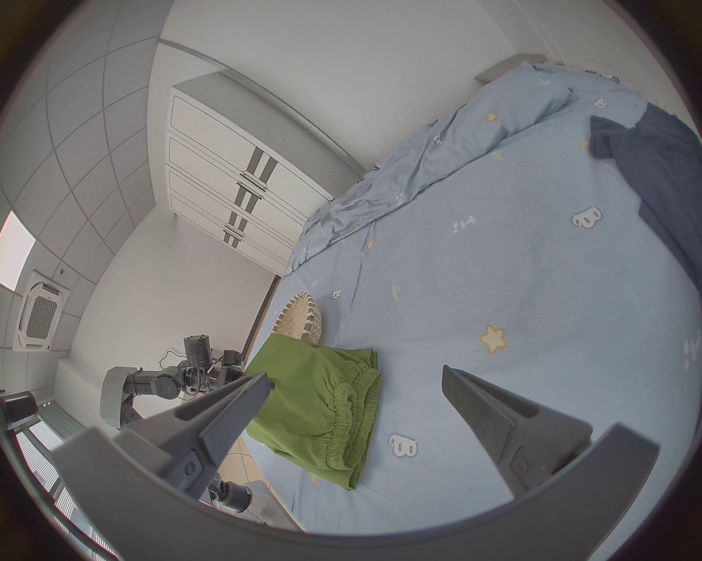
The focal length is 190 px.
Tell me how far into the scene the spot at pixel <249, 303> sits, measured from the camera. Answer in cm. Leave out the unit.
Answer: 324.9
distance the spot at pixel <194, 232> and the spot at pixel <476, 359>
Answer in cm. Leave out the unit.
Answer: 409.7
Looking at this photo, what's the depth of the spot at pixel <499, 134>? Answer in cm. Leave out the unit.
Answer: 33.0
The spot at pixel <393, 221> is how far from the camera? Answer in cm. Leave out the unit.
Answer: 56.5
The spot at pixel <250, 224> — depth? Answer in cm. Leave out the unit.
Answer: 171.8
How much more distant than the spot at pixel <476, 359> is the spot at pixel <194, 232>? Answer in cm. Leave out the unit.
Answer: 259.2
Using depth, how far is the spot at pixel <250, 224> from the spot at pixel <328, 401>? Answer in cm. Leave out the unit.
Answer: 188.7
